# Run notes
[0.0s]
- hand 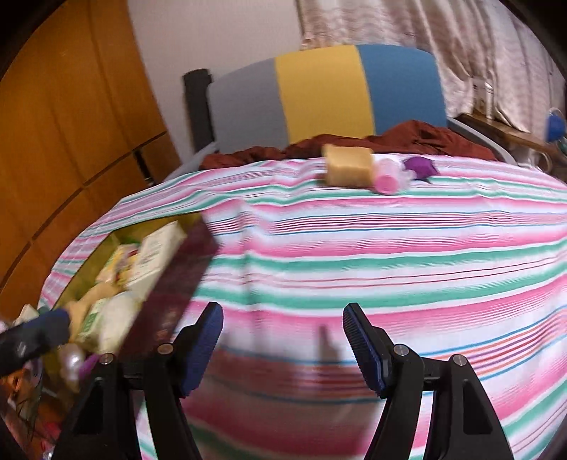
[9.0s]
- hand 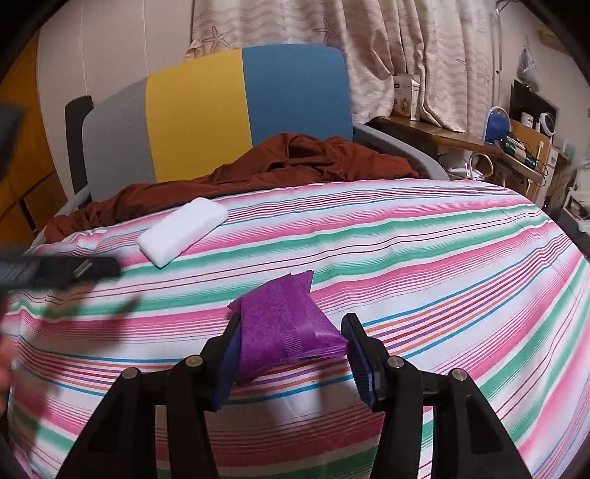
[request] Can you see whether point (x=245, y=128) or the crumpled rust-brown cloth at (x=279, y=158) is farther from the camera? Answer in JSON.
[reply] {"result": "point (x=245, y=128)"}
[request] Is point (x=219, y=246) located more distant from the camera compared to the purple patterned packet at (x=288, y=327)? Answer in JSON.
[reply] {"result": true}
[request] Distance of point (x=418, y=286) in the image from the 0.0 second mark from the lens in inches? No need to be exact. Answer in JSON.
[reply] {"result_in": 7}
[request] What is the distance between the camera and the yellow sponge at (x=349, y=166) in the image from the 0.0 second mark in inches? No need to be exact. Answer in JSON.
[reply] {"result_in": 11}
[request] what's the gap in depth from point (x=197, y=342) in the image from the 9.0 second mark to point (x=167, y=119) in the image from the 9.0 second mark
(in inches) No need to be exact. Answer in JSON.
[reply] {"result_in": 18}
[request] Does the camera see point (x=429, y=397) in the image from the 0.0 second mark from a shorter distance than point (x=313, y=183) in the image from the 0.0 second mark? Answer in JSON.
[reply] {"result": true}
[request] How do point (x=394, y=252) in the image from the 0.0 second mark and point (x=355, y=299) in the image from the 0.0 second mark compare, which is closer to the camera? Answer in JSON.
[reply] {"result": "point (x=355, y=299) in the image from the 0.0 second mark"}
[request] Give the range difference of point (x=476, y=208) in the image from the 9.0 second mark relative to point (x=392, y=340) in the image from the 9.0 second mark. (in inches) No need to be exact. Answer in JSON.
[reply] {"result_in": 5}
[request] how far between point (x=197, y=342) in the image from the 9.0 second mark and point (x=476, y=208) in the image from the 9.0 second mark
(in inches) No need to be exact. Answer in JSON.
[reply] {"result_in": 15}
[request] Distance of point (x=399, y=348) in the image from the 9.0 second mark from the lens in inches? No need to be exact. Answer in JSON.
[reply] {"result_in": 5}
